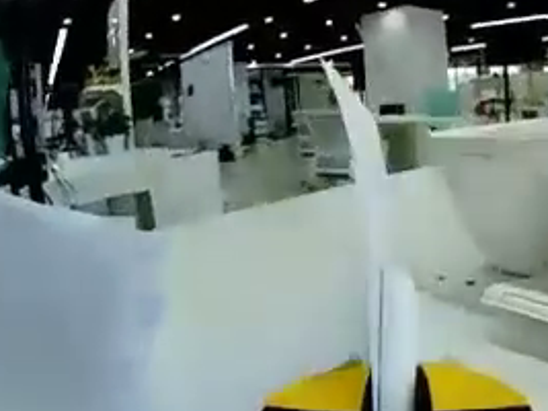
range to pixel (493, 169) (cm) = 31
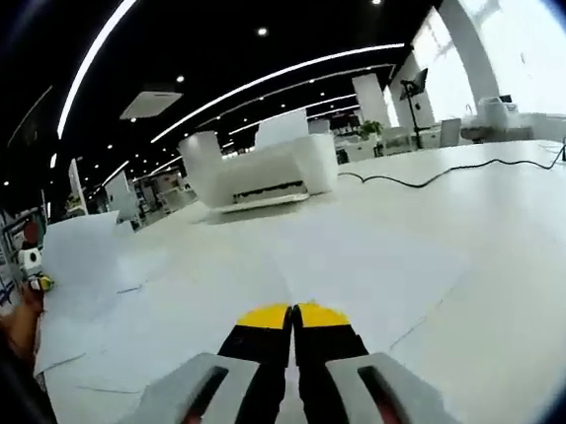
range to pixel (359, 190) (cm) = 45
